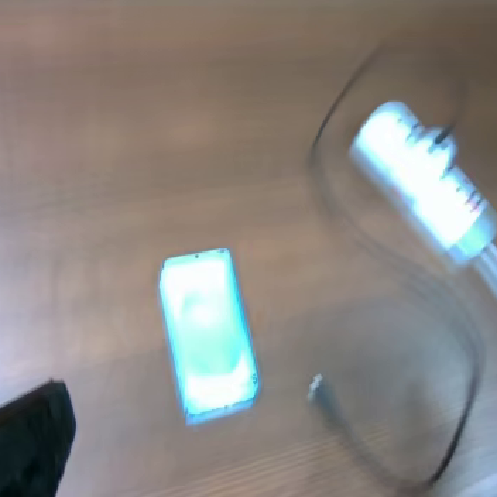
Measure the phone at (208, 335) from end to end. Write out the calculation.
Physical size ~ 15.7 cm
Edge pixels: (192, 254), (224, 413)
Size in pixels = sqrt((224 - 192)**2 + (413 - 254)**2) = 162 px
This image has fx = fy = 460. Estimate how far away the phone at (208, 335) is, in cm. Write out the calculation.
Distance = focal length * physical size / size in pixels = 460 * 15.7 / 162 = 44.6 cm
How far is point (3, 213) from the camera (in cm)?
42.8
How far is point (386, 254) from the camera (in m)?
0.526
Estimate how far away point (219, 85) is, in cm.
52.8
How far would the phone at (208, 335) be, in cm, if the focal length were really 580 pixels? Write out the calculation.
Distance = focal length * physical size / size in pixels = 580 * 15.7 / 162 = 56.2 cm
